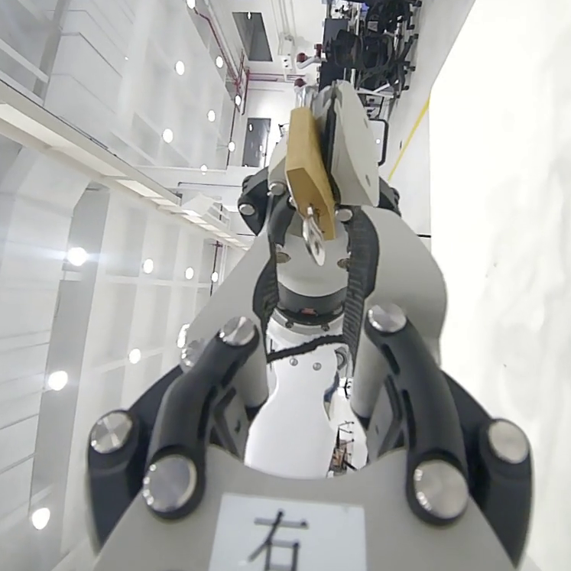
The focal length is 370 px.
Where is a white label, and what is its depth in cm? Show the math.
Pixel: (268, 544)
Edges: (214, 539), (365, 554)
Size in the image = √((365 - 214)² + (554 - 539)²) = 152 px
True size ≈ 2.2 cm
Depth = focal length × true size / size in the image = 370 × 2.2 / 152 = 5.4 cm
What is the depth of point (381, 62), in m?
4.515
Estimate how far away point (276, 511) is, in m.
0.055
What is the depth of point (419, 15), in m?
3.964
